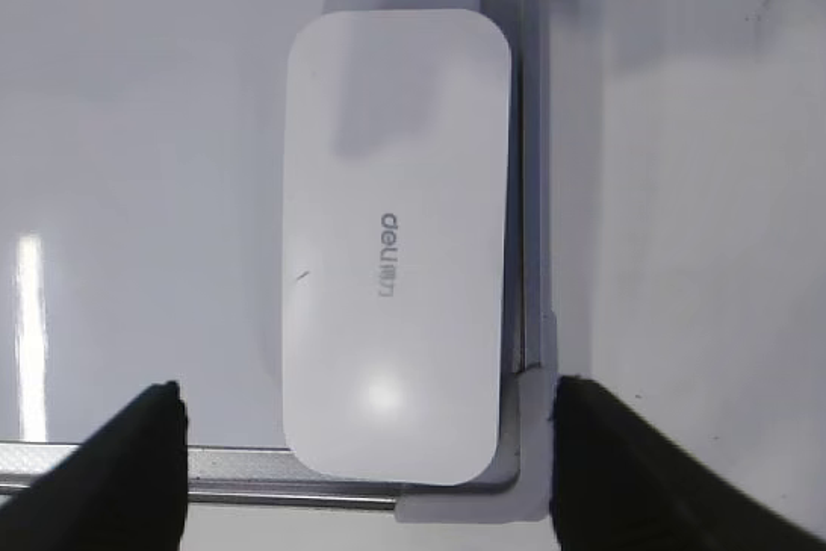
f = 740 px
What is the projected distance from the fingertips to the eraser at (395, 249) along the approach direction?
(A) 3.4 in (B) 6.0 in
(A)
